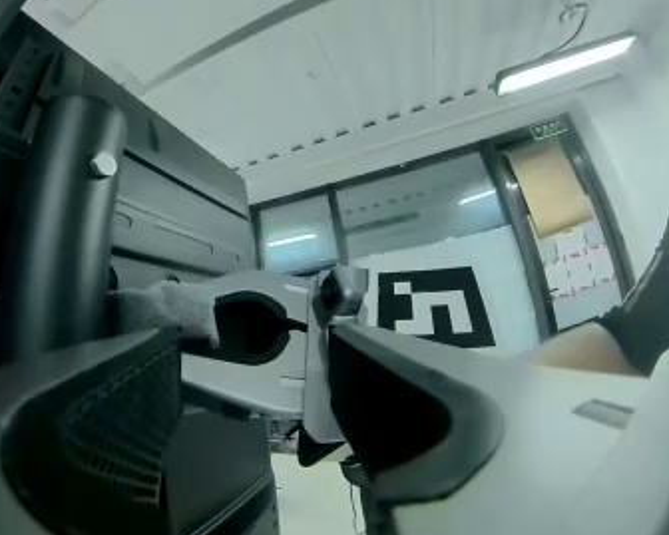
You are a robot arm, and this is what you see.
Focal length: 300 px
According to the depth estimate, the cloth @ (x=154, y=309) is 0.14 m from the camera.
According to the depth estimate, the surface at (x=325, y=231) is 3.28 m from the camera.
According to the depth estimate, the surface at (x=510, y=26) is 1.70 m from the camera.
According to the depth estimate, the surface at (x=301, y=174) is 3.06 m from the camera.
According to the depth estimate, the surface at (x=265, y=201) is 3.52 m from the camera.
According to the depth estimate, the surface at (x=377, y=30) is 1.58 m from the camera.
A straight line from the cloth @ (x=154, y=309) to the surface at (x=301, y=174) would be 3.10 m long.
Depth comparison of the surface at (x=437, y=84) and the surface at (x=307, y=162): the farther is the surface at (x=307, y=162).
